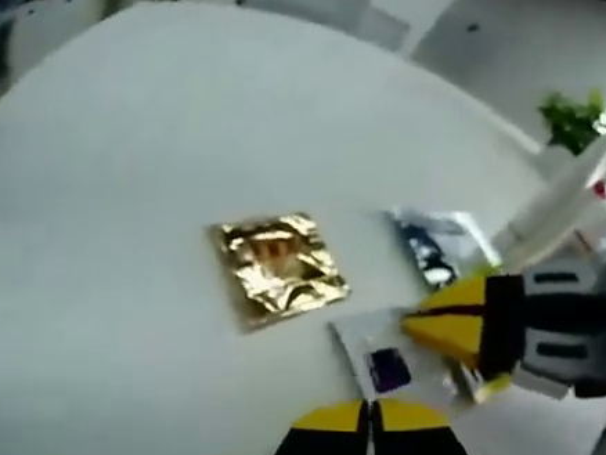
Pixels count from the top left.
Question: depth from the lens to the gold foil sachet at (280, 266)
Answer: roughly 0.16 meters

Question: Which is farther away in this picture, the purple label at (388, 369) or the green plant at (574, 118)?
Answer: the green plant

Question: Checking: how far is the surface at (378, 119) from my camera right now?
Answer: roughly 0.35 meters

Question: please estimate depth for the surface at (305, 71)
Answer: roughly 0.39 meters

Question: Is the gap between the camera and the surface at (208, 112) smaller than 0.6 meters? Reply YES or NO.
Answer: YES

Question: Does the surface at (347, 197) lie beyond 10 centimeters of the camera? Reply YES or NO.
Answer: YES

